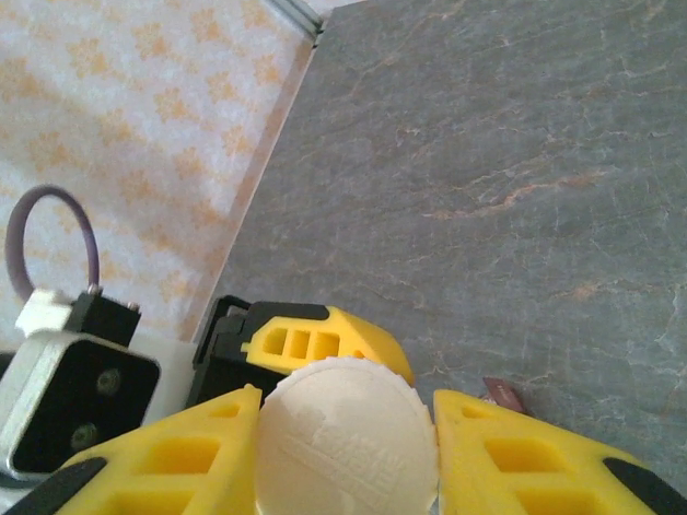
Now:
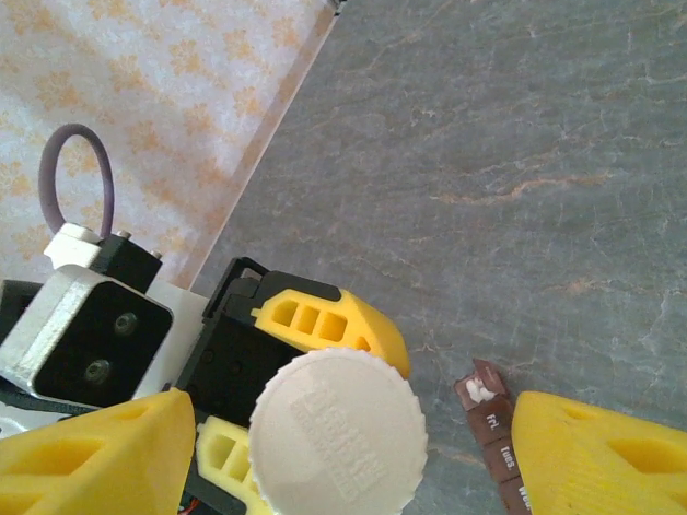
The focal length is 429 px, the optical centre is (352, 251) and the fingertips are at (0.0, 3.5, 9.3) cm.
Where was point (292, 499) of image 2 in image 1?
out of view
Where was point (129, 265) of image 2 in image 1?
[105, 321]
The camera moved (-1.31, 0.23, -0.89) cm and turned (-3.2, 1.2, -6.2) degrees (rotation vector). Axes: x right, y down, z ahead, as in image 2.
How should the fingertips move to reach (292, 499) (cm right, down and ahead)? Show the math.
Match in image 1: out of view, so can't triangulate
Depth by eye ≈ 9.1 cm
Right of the camera = (x - centre x) × depth / focal length = (292 - 352) × 9.1 / 429 = -1.3 cm
Down from the camera = (y - centre y) × depth / focal length = (499 - 251) × 9.1 / 429 = 5.3 cm
From the fingertips = (right, down, depth) - fingertips = (-1.3, 5.3, 9.1) - (0.0, 3.5, 9.3) = (-1.3, 1.8, -0.2) cm
Between the fingers? maybe
